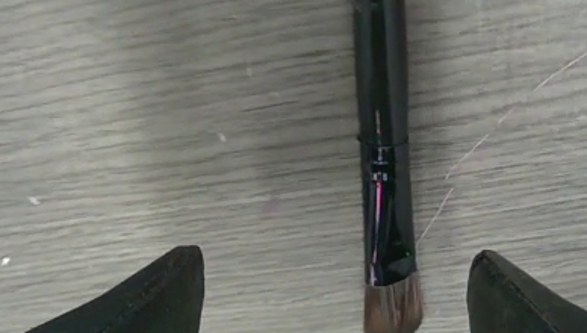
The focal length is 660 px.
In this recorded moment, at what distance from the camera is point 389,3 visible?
14.8cm

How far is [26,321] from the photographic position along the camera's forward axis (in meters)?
0.20

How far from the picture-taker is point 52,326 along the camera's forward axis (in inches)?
3.92

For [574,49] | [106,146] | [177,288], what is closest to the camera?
[177,288]

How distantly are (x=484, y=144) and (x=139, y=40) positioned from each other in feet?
0.29

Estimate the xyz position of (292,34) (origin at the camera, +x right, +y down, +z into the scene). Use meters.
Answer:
(0.000, -0.031, 0.156)

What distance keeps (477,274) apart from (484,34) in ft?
0.18

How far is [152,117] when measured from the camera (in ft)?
0.56

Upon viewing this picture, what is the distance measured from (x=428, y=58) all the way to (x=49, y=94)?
0.311 ft

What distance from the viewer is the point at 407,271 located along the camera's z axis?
0.17m

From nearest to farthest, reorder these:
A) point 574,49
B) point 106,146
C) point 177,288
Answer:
point 177,288 < point 574,49 < point 106,146

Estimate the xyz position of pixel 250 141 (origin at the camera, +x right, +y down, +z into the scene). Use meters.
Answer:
(-0.011, -0.006, 0.169)

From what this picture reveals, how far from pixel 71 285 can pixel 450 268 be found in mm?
109

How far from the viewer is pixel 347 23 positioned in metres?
0.15

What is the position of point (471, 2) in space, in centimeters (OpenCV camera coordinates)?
(4.1, -3.8, 14.9)

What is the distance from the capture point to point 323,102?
0.533 ft

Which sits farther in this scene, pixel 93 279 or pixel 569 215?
pixel 93 279

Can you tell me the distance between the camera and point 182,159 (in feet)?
0.57

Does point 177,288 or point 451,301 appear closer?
point 177,288

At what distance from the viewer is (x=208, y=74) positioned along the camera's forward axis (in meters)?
0.16

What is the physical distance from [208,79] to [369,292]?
0.239 feet

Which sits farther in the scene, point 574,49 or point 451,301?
point 451,301

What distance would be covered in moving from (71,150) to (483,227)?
110 mm
